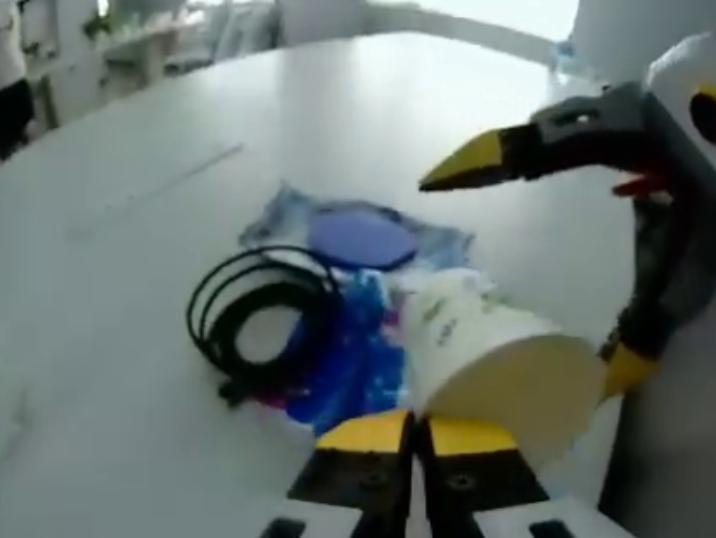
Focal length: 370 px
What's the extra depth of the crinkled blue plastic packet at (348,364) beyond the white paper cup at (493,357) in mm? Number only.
140

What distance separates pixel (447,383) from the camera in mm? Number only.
97

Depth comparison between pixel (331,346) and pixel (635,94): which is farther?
pixel (331,346)

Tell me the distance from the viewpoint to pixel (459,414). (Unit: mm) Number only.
100

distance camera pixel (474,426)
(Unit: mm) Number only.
97

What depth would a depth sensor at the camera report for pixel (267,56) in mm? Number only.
1077

